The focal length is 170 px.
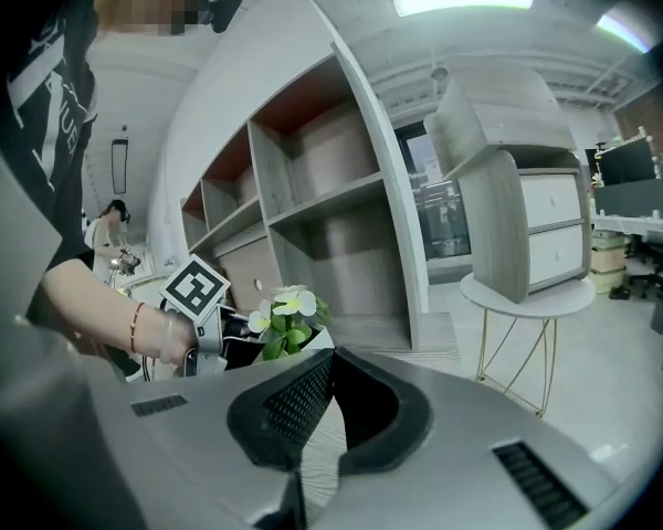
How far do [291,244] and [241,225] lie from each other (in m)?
0.247

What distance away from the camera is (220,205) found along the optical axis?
1.724 ft

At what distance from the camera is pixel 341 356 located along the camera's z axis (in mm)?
93

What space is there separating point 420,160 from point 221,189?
3.118 meters

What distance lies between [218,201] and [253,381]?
2.140ft

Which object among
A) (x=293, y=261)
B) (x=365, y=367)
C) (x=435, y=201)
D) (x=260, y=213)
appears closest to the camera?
(x=365, y=367)

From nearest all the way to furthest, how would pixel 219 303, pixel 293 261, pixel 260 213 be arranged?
1. pixel 219 303
2. pixel 293 261
3. pixel 260 213

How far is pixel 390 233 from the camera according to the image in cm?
34.7

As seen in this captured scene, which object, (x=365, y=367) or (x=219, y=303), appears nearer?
(x=365, y=367)

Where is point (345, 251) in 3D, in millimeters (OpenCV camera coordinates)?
(34, -34, 408)

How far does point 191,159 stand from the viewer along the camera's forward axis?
78.7 centimetres

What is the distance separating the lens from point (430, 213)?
8.443 ft

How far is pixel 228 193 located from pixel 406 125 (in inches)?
128.57

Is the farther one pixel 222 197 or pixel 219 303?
pixel 222 197

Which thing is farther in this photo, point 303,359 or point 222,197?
point 222,197

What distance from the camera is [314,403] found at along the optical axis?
3.14 inches

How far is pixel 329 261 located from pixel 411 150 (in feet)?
10.401

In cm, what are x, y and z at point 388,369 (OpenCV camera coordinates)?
(2.9, 5.4, 7.5)

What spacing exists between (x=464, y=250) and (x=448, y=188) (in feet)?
3.540

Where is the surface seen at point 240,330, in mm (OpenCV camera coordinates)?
(-119, 86, 195)

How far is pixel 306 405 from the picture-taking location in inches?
2.91

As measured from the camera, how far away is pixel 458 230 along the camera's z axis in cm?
238.3

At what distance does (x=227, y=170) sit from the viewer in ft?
1.592
